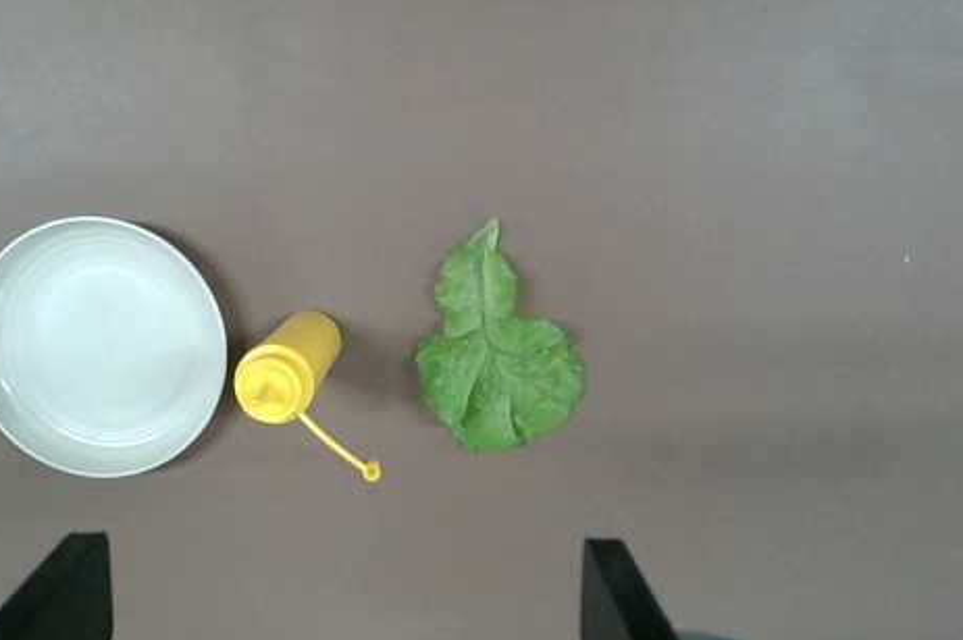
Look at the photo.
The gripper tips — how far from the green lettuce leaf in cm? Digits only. 43.4
